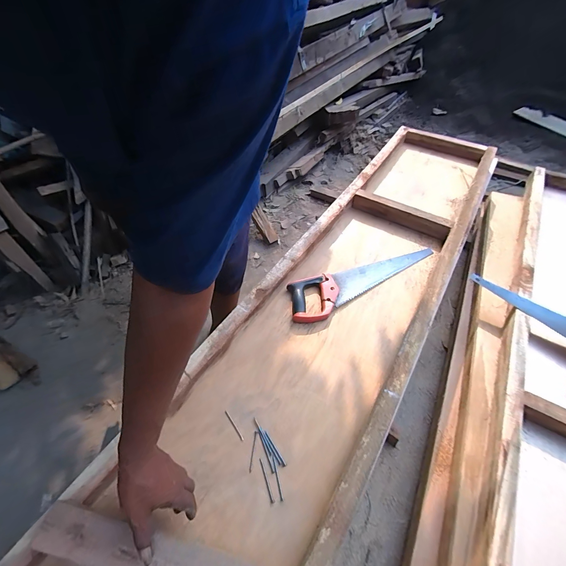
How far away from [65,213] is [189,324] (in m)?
1.178

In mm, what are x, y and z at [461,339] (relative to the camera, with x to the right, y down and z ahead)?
(590, 187, 959)

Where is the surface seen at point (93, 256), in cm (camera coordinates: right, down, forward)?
(-78.3, -11.0, 119.8)

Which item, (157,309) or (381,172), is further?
(381,172)

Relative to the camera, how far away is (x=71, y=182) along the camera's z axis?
3.751ft

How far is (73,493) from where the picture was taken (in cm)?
46.6

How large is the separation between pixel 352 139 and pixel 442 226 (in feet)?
4.700

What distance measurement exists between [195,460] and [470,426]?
0.657 m

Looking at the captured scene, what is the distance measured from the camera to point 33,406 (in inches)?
36.21

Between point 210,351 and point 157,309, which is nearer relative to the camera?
point 157,309

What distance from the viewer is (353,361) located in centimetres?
67.2

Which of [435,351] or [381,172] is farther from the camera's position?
[381,172]

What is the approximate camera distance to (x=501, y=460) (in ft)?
2.013

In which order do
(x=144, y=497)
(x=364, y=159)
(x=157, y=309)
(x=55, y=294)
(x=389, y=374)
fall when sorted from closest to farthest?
(x=157, y=309) → (x=144, y=497) → (x=389, y=374) → (x=55, y=294) → (x=364, y=159)

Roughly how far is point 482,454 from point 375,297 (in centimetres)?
42.7

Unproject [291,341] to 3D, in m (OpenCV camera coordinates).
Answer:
(0.021, 0.143, 0.705)

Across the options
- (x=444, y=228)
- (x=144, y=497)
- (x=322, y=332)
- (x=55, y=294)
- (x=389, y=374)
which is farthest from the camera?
(x=55, y=294)

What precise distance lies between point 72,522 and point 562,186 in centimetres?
202.7

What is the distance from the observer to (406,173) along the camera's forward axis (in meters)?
1.231

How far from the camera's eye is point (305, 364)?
0.663 meters

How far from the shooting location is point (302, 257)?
0.835m

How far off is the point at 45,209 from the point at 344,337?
1320 millimetres

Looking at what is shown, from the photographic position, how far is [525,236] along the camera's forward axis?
1069 millimetres
